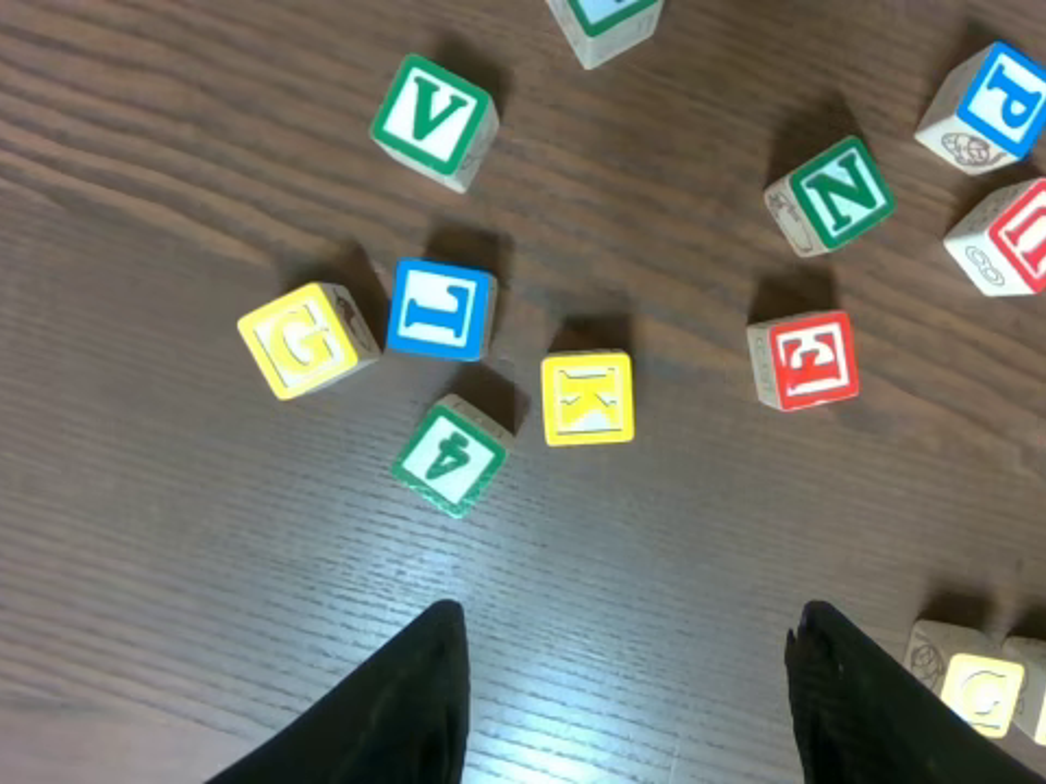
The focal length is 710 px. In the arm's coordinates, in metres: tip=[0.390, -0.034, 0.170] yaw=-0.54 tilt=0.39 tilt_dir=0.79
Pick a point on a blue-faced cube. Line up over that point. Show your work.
Blue-faced cube: at (999, 96)
Where the gripper would land: (574, 445)
Error right in the picture ≈ 0.143 m
Error up in the picture ≈ 0.125 m
Picture right, in the arm's axes = (cos(yaw), sin(yaw)) = (cos(-0.54), sin(-0.54)) = (0.858, -0.514)
Picture up, in the arm's axes = (-sin(yaw), cos(yaw)) = (0.514, 0.858)
Move = error right * picture right + error up * picture up = 0.143 * (0.858, -0.514) + 0.125 * (0.514, 0.858) = (0.187, 0.034) m
Goal = tip + move = (0.390, -0.034) + (0.187, 0.034) = (0.577, 0.000) m
Distance to move = sqrt(0.187^2 + 0.034^2) = 0.190 m
Lined up before the move (within 0.02 m)? 0.190 >= 0.02, so no
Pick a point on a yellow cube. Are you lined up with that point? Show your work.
Yellow cube: at (587, 377)
Where the gripper would land: (574, 445)
Error right in the picture ≈ 0.003 m
Error up in the picture ≈ 0.028 m
Picture right, in the arm's axes = (cos(yaw), sin(yaw)) = (cos(-0.54), sin(-0.54)) = (0.858, -0.514)
Picture up, in the arm's axes = (-sin(yaw), cos(yaw)) = (0.514, 0.858)
Move = error right * picture right + error up * picture up = 0.003 * (0.858, -0.514) + 0.028 * (0.514, 0.858) = (0.017, 0.022) m
Goal = tip + move = (0.390, -0.034) + (0.017, 0.022) = (0.407, -0.012) m
Distance to move = sqrt(0.017^2 + 0.022^2) = 0.028 m
Lined up (within 0.02 m)? 0.028 >= 0.02, so no
